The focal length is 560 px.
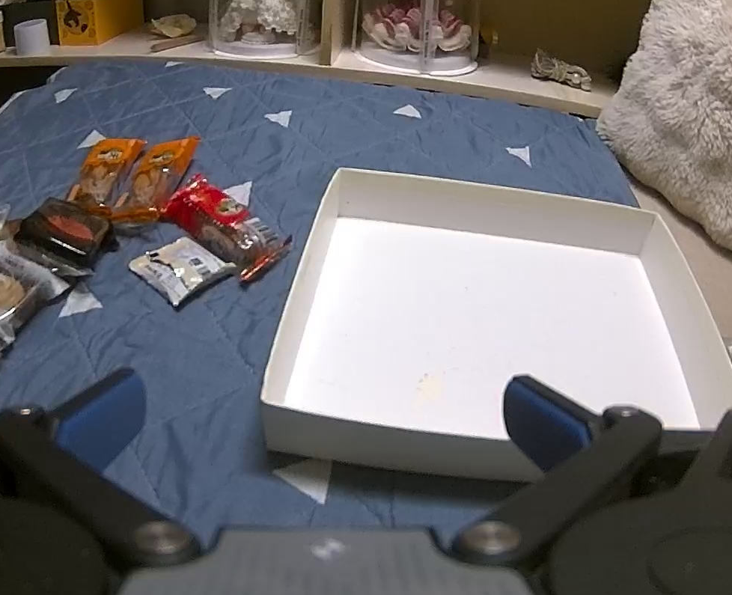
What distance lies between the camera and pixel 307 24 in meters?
0.78

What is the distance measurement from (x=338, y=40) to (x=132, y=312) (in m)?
0.56

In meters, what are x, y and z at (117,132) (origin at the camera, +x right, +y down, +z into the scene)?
(-0.288, -0.189, 0.582)

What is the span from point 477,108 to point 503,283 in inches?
13.14

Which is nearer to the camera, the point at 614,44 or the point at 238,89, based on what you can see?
the point at 238,89

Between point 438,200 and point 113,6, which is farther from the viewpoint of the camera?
point 113,6

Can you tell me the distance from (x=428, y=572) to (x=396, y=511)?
0.883ft

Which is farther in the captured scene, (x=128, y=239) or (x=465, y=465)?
(x=128, y=239)

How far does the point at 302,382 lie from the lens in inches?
14.82

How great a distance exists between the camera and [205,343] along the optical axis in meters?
0.40

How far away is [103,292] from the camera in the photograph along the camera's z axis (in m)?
0.42

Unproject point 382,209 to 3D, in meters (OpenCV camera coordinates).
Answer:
(0.015, -0.082, 0.519)

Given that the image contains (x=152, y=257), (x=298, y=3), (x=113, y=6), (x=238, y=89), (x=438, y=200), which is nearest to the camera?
(x=152, y=257)

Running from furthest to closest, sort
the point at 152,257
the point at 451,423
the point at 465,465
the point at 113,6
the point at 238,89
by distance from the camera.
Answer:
1. the point at 113,6
2. the point at 238,89
3. the point at 152,257
4. the point at 451,423
5. the point at 465,465

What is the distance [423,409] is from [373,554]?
31.7 cm

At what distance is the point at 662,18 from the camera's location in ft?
1.86

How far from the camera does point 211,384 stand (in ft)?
1.21

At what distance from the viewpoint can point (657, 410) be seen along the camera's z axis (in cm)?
37.2

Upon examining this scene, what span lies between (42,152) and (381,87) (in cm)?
44.9

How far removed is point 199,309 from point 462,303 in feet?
0.69

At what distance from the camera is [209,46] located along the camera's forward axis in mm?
797

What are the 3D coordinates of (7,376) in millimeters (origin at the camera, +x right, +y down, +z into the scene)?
(-254, 62, 336)

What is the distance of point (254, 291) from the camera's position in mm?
448
